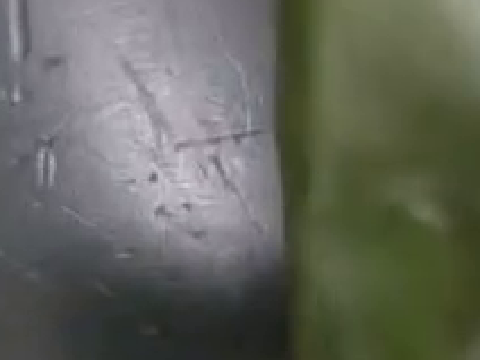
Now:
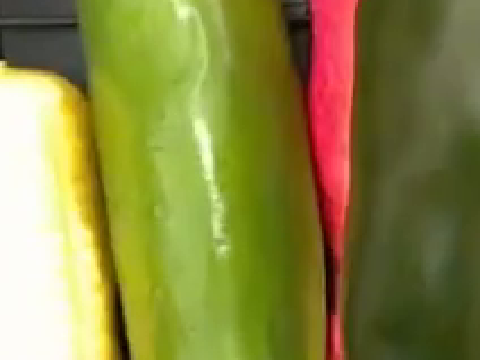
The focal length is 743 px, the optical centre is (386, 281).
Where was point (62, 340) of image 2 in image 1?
out of view
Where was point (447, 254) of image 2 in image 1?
moved
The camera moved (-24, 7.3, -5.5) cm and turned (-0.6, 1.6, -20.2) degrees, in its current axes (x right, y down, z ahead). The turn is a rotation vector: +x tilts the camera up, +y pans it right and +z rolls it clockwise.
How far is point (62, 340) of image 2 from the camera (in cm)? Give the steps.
Match in image 1: out of view, so can't triangulate
Depth by eye ~ 16.1 cm
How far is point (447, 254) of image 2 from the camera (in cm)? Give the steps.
Match in image 1: it moved, so can't triangulate
Depth by eye ~ 7.9 cm
